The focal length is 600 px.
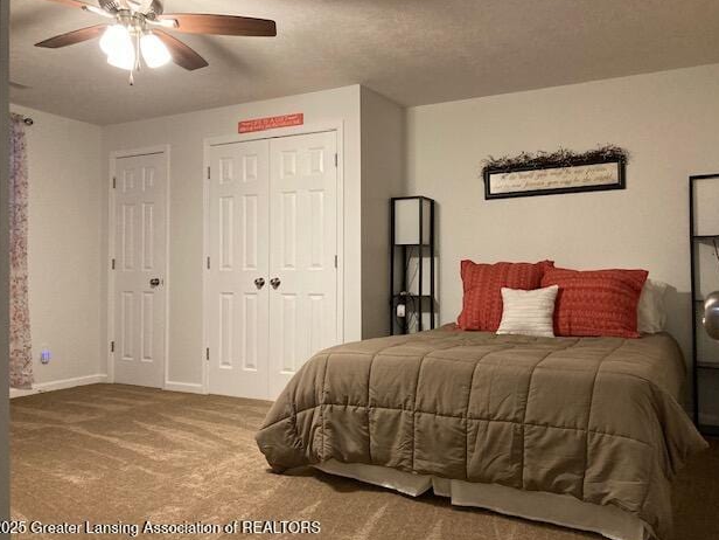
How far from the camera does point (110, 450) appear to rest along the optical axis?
336 cm

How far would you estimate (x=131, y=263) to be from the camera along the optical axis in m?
5.56

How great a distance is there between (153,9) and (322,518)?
2.37 m

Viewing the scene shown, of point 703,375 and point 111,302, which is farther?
point 111,302

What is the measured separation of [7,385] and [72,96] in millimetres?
4394

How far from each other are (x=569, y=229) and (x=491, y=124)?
1022 mm

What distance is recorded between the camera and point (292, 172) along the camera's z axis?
186 inches

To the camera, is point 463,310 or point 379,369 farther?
point 463,310

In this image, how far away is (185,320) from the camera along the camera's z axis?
5.23 m

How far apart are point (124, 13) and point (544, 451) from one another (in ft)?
8.57

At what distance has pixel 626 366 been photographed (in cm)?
230

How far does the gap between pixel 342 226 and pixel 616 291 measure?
194 cm

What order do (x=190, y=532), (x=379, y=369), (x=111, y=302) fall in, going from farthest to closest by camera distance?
(x=111, y=302) → (x=379, y=369) → (x=190, y=532)

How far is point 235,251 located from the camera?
16.4 feet

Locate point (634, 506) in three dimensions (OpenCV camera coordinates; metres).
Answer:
(0.94, 0.81, 2.05)

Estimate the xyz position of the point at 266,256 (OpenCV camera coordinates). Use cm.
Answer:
(-75, -11, 483)

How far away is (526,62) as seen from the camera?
3.95 m

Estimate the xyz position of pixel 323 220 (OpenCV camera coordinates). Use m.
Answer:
(-0.27, -0.38, 4.57)

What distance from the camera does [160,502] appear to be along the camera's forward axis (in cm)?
256

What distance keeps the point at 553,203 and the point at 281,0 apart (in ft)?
8.08

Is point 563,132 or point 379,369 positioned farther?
point 563,132

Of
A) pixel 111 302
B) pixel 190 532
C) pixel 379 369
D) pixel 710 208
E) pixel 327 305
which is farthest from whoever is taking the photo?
pixel 111 302

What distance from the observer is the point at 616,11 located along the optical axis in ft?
10.4
